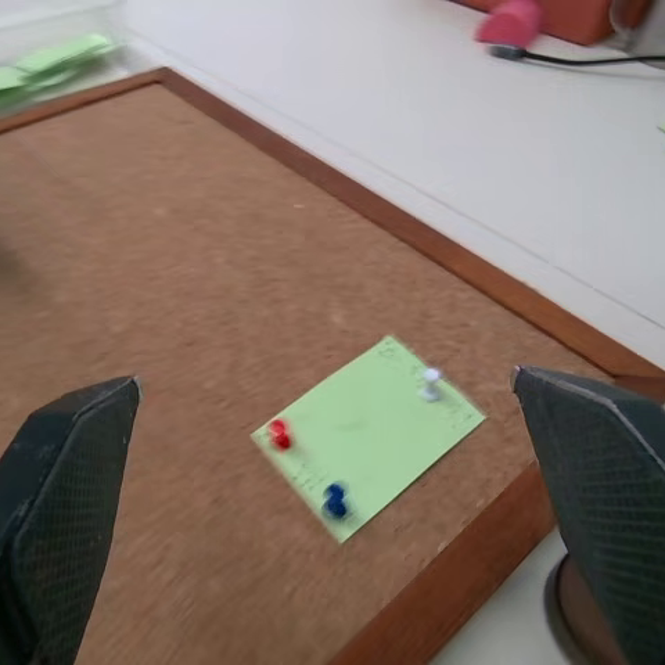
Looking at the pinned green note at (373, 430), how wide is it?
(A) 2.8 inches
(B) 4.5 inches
A
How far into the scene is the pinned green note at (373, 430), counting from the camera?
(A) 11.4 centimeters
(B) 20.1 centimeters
B
